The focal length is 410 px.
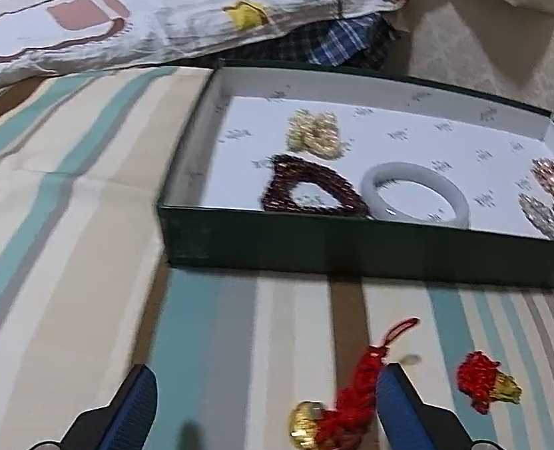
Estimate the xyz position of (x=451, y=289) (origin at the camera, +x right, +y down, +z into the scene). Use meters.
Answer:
(0.088, 0.031, 0.192)

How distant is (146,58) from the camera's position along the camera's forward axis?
0.565 metres

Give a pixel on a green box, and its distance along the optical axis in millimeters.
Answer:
[401,245], 178 millimeters

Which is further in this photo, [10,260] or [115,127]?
[115,127]

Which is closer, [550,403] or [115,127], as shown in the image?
[550,403]

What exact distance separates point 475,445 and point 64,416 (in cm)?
13.7

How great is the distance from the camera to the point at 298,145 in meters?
0.275

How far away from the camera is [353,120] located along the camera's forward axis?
1.066ft

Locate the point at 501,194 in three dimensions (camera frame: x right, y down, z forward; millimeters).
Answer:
(161, -25, 265)

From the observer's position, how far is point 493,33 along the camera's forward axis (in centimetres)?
77.0

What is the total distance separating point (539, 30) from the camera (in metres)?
0.684

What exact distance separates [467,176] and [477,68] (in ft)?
2.440

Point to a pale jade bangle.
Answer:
(413, 192)

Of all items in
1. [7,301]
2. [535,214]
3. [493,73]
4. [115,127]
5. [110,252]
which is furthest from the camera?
[493,73]

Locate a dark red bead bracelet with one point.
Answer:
(307, 186)

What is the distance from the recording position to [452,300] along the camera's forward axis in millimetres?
186

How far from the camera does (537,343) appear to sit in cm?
16.9

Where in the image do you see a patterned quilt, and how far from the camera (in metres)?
[0, 33], 0.479 metres

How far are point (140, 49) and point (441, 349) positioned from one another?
57.7cm

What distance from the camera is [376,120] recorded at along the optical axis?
1.082 ft

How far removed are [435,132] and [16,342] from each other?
13.08 inches

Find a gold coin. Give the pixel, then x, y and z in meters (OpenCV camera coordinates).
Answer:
(307, 431), at (0.011, 0.071, 0.128)
